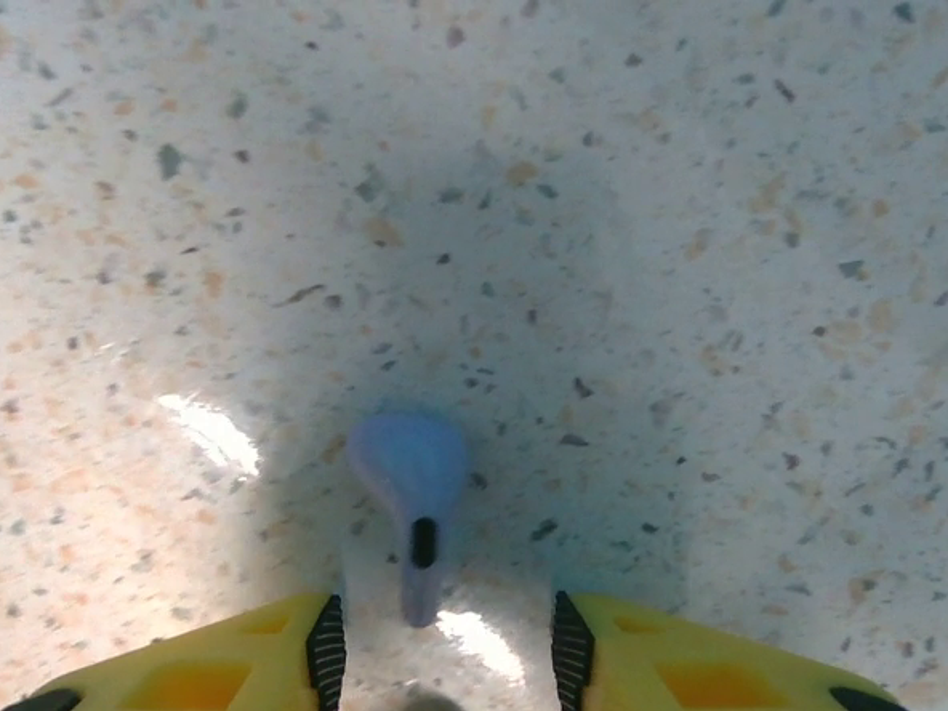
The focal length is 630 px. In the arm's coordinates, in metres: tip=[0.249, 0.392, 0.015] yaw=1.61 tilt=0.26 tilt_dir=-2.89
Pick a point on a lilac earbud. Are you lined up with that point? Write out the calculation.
Lilac earbud: at (409, 457)
Going straight down, the gripper lands at: (448, 612)
Offset right in the picture ~ -0.005 m
Offset up in the picture ~ 0.027 m
Picture right, in the arm's axes = (cos(yaw), sin(yaw)) = (cos(1.61), sin(1.61)) = (-0.039, 0.999)
Picture up, in the arm's axes = (-sin(yaw), cos(yaw)) = (-0.999, -0.039)
Move = offset right * picture right + offset up * picture up = -0.005 * (-0.039, 0.999) + 0.027 * (-0.999, -0.039) = (-0.027, -0.006) m
Goal = tip + move = (0.249, 0.392) + (-0.027, -0.006) = (0.222, 0.386) m
Length of the move = sqrt((-0.027)**2 + (-0.006)**2) = 0.028 m
Lined up (within 0.02 m)? 0.028 >= 0.02, so no
